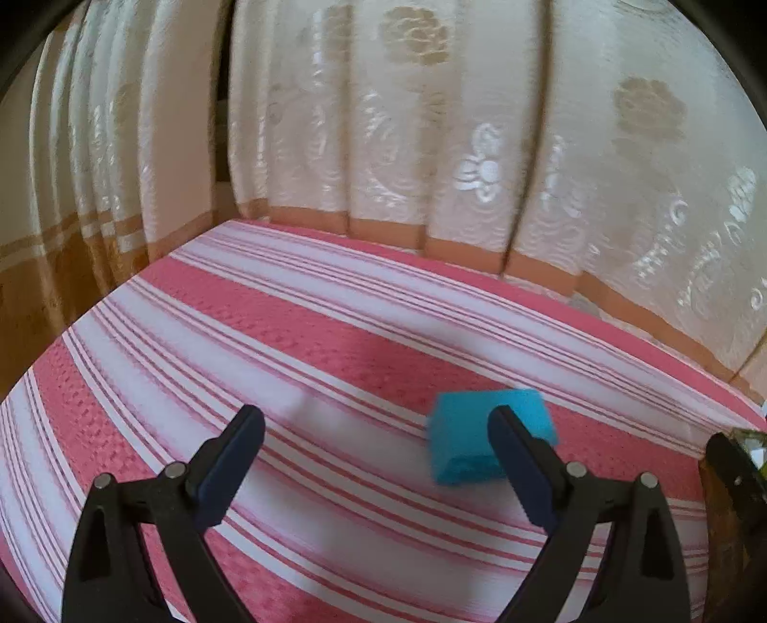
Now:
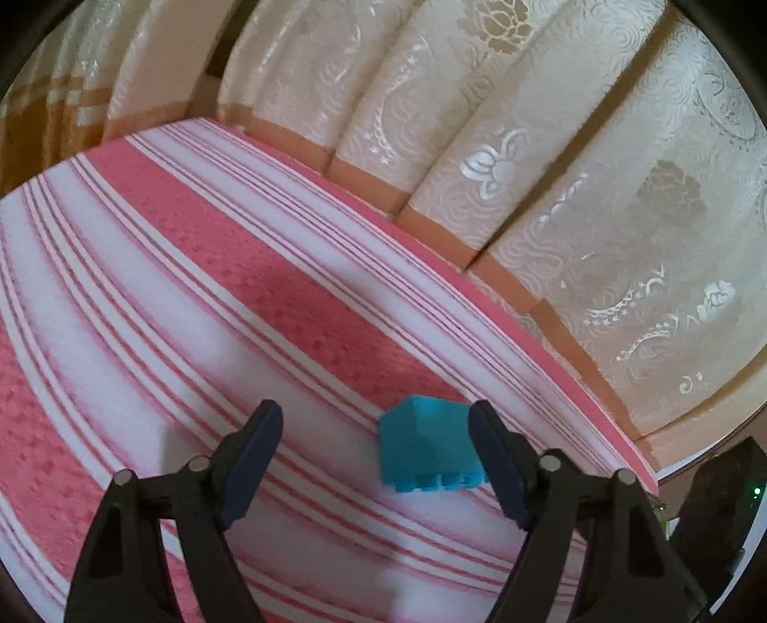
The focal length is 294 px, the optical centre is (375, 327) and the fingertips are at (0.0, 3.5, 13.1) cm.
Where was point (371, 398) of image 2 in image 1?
[418, 409]
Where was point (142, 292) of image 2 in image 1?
[213, 367]
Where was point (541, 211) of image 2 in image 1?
[539, 189]
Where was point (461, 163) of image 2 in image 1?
[451, 180]
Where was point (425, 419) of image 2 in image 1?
[459, 416]
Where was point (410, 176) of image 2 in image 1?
[419, 209]
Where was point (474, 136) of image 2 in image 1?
[449, 151]
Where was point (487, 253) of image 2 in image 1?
[512, 251]
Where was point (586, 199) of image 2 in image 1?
[571, 158]
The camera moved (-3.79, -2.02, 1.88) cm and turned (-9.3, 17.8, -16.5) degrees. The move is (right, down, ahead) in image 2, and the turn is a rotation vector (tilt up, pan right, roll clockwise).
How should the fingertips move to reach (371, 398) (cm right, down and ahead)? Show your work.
Same point in image 1: (418, 409)
Lens distortion: small
Without the rotation = (418, 409) rotated by (9.3, -17.8, 16.5) degrees = (309, 356)
Parallax in x = 309 - 371 = -62 px
Pixels from centre = 309 - 375 = -66 px
Depth = (focal length * move right - pixels from centre * move ahead) / parallax = (294 * (-3.79) - (-66) * 1.88) / (-62) = (-1114.26 - (-124.08)) / (-62) = -990.18 / (-62) = 16.0 cm
Right of the camera = (x - centre x) * depth / focal length = (371 - 375) * 16.0 / 294 = -0.2 cm
Down from the camera = (y - centre y) * depth / focal length = (398 - 327) * 16.0 / 294 = 3.9 cm
Offset = (right, down, depth) - fingertips = (-0.2, 3.9, 16.0) - (0.0, 3.5, 13.1) = (-0.2, 0.4, 2.9) cm
Between the fingers? no
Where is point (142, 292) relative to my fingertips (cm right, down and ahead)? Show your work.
Same point in image 1: (213, 367)
Lens distortion: too large to triangulate
Depth ≈ 11.8 cm
Right of the camera ≈ -12.2 cm
Down from the camera ≈ -1.9 cm
Offset = (right, down, depth) - fingertips = (-12.2, -1.9, 11.8) - (0.0, 3.5, 13.1) = (-12.2, -5.4, -1.3) cm
Between the fingers? no
